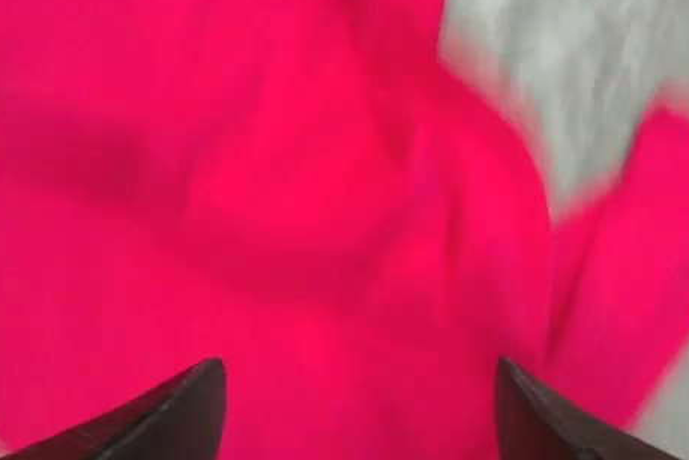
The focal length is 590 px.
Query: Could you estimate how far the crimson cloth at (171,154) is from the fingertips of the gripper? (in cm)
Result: ~16.6 centimetres.
